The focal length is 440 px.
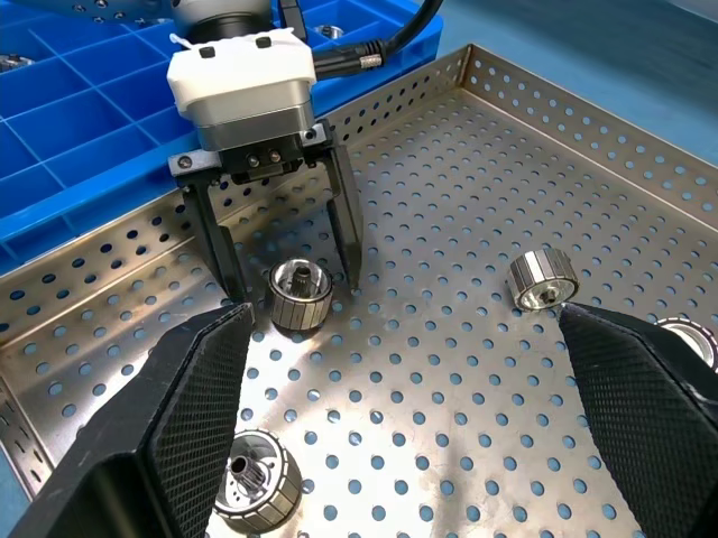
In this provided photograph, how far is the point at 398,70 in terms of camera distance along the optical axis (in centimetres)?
33.4

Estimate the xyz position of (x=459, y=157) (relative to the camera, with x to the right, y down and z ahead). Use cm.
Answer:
(8.0, -8.6, 33.4)

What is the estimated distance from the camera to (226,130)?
0.521ft

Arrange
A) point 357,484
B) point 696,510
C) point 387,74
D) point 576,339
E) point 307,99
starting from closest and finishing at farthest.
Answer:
point 696,510
point 576,339
point 307,99
point 357,484
point 387,74

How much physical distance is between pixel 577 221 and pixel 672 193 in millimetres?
79

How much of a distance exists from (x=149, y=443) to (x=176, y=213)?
0.21 meters

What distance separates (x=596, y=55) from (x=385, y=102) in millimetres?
253

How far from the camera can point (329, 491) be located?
19.5 centimetres

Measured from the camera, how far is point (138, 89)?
1.022 ft

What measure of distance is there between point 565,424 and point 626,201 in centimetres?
18.5

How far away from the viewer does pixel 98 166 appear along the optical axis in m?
0.27

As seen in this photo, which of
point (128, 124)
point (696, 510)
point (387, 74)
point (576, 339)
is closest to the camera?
point (696, 510)

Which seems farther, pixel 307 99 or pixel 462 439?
pixel 462 439

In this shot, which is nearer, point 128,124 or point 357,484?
point 357,484

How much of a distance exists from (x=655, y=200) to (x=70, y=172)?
0.39 m

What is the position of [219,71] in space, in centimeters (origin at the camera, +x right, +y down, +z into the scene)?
(-4.5, -6.7, 14.6)

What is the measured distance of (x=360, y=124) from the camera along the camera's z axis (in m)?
0.33

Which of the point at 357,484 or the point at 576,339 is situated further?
the point at 357,484

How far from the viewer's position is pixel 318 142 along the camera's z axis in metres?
0.21

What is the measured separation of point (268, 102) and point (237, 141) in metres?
0.02

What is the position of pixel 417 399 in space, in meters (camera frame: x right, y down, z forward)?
(0.032, 0.064, 0.222)

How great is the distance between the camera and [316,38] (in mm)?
363

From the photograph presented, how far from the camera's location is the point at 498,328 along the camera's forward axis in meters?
0.25
